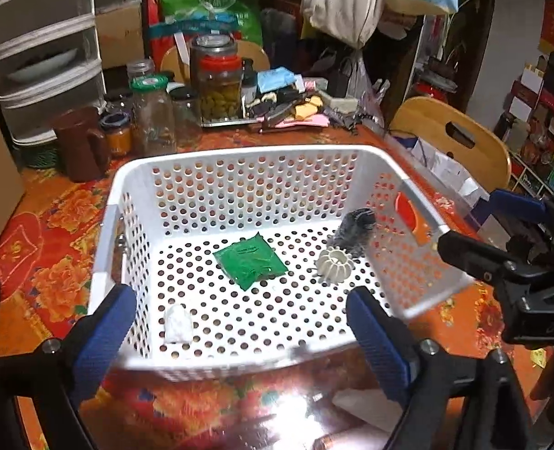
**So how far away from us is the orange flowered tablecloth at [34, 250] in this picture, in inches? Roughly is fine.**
I'd say 11 in.

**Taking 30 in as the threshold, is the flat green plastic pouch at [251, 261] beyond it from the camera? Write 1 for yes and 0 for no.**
0

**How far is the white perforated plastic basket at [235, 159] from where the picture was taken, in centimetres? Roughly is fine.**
I'd estimate 29 cm.

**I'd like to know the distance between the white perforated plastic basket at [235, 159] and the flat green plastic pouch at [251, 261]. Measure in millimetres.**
Looks like 115 mm.

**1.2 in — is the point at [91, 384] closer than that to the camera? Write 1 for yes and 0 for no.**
0

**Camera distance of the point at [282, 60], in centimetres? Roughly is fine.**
Roughly 102 cm from the viewpoint.

